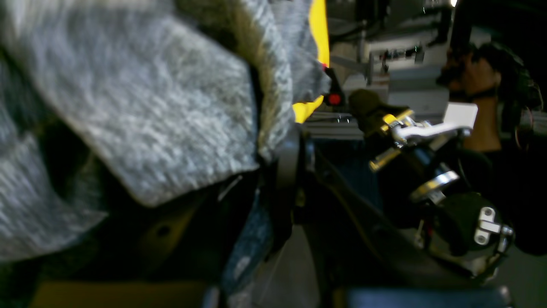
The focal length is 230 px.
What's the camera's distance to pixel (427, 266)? ~2.1 inches
